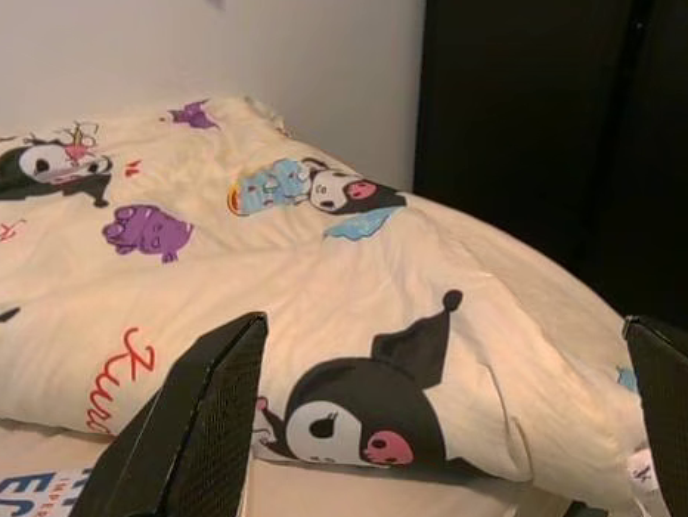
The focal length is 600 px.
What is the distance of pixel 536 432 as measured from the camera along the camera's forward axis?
1.394 feet

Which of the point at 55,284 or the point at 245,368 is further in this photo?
the point at 55,284

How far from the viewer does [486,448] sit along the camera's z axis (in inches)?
17.19

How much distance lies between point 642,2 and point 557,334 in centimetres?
69.7

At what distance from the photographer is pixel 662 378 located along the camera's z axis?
9.5cm

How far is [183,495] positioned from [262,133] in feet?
3.093

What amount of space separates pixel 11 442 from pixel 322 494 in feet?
0.918

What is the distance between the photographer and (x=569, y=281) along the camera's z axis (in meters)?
0.658

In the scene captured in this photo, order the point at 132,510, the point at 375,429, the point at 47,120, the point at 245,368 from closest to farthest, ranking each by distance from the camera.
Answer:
the point at 132,510 < the point at 245,368 < the point at 375,429 < the point at 47,120

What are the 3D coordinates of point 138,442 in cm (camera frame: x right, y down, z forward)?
(-2.6, 2.3, 7.7)

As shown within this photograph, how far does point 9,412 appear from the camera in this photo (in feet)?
1.754

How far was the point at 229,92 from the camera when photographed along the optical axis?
1099 millimetres

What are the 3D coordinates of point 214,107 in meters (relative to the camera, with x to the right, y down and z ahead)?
(-0.216, -0.255, 1.030)

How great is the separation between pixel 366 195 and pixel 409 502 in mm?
433

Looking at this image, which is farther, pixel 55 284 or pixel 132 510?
pixel 55 284

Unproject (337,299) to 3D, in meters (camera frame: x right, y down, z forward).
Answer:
(-0.005, 0.036, 0.528)

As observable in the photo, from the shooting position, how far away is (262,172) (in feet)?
2.891

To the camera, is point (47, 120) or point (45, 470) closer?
point (45, 470)

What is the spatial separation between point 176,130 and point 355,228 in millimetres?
485

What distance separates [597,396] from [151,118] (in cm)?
82.1

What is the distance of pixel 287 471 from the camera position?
48.9 centimetres

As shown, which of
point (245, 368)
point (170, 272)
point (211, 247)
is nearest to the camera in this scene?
point (245, 368)

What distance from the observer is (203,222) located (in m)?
0.766
